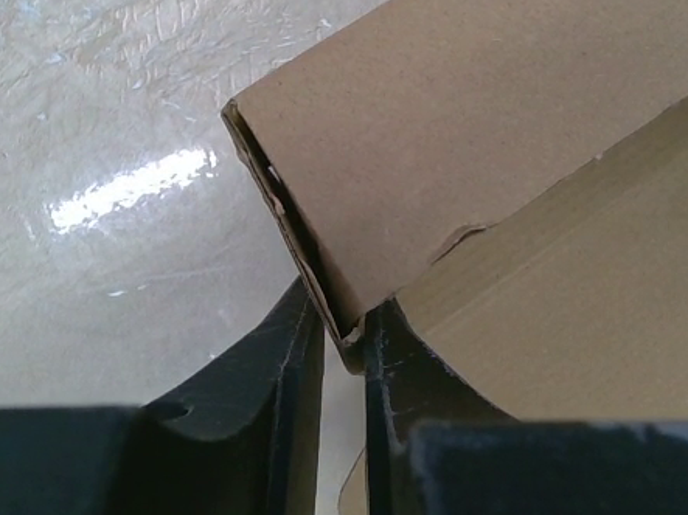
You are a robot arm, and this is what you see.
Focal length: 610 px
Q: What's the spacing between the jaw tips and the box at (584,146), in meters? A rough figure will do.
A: 0.07 m
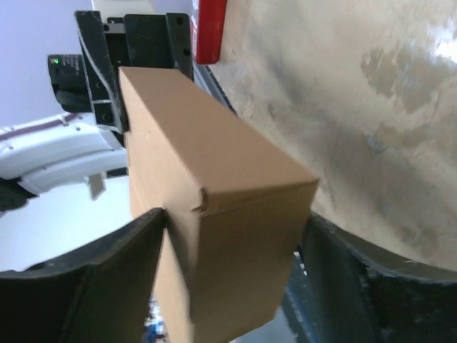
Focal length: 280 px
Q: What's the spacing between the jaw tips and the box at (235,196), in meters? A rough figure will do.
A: 0.06 m
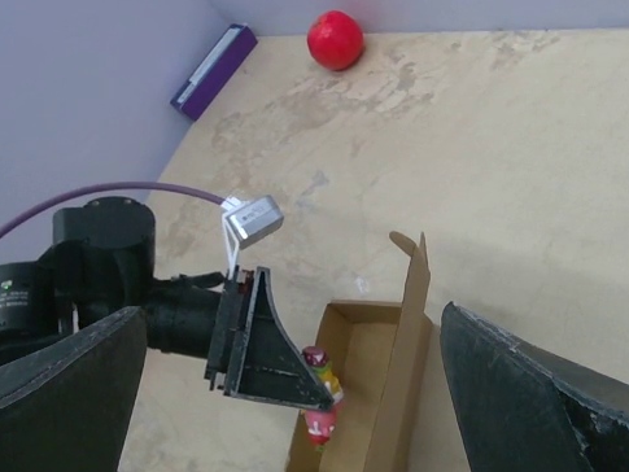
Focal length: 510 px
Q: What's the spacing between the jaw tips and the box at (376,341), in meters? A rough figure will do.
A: 0.39 m
